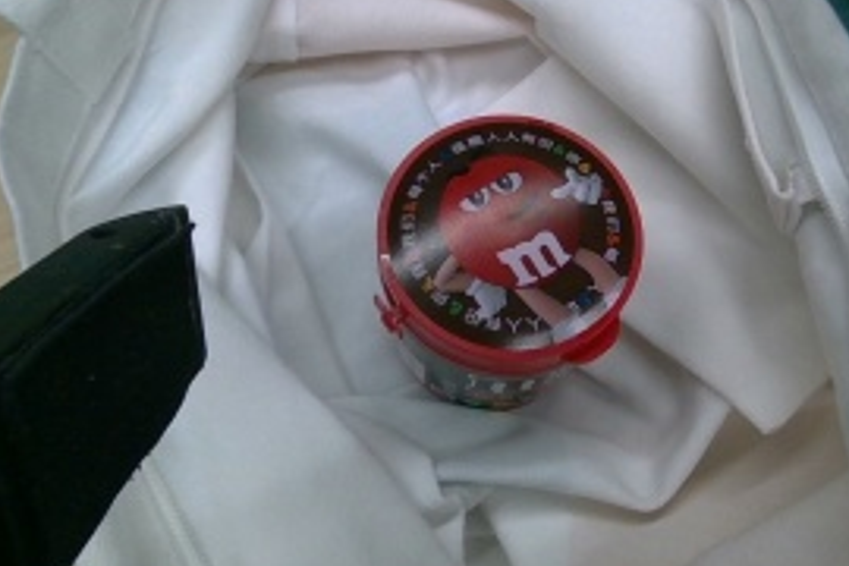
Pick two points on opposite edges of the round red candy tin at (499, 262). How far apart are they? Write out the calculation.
Physical size ≈ 6.1 cm
Edge pixels: (382, 262), (639, 262)
Apparent size = 639 - 382 = 257 px
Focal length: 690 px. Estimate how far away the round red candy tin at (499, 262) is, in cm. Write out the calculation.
Distance = focal length × physical size / apparent size = 690 × 6.1 / 257 = 16.4 cm
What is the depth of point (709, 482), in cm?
21.0
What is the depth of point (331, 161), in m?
0.257
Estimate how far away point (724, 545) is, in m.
0.173
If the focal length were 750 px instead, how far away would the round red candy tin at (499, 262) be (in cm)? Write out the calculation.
Distance = focal length × physical size / apparent size = 750 × 6.1 / 257 = 17.8 cm
